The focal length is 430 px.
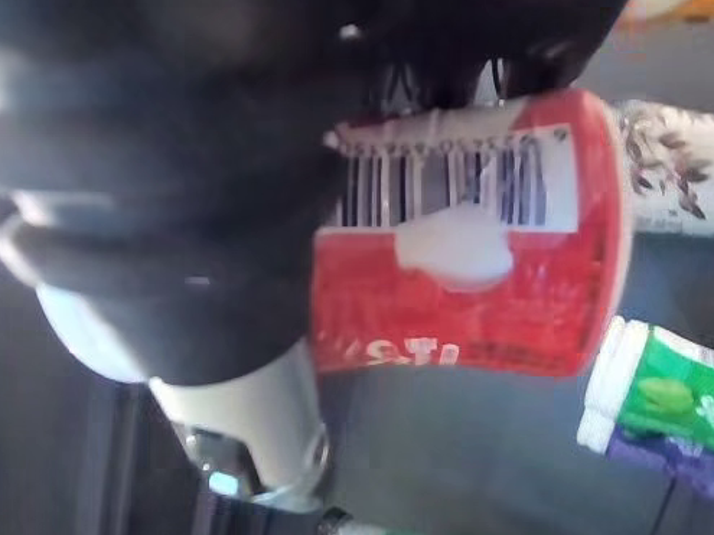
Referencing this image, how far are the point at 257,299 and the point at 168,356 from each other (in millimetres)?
16

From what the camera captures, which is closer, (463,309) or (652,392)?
(463,309)

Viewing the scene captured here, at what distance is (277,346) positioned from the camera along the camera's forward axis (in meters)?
0.071

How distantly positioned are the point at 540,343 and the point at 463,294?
0.018 m

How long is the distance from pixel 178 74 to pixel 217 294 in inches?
1.11

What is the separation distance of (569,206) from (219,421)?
7.2 cm

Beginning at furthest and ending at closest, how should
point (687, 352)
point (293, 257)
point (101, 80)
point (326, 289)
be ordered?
point (687, 352) > point (326, 289) > point (293, 257) > point (101, 80)

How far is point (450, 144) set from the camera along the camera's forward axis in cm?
8.6

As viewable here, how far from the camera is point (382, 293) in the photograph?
87mm

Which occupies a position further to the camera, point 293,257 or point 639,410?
point 639,410

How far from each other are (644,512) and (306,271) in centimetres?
40.5

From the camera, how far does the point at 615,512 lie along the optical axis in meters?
0.349

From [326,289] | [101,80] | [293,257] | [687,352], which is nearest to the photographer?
[101,80]

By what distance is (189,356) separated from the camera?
6.5 centimetres

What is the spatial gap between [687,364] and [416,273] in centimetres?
22.2

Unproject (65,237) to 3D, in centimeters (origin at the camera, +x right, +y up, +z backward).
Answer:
(-3.6, 0.4, -5.4)

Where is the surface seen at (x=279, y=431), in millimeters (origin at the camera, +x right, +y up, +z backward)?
(-14, -30, -78)

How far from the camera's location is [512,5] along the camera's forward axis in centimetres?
6.8

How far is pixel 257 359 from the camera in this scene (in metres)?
0.070

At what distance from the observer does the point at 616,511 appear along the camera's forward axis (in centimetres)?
34.8

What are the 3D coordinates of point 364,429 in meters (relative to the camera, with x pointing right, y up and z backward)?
(0.008, -0.181, -0.483)

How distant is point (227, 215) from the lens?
2.19 inches

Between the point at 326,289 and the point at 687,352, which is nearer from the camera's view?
the point at 326,289
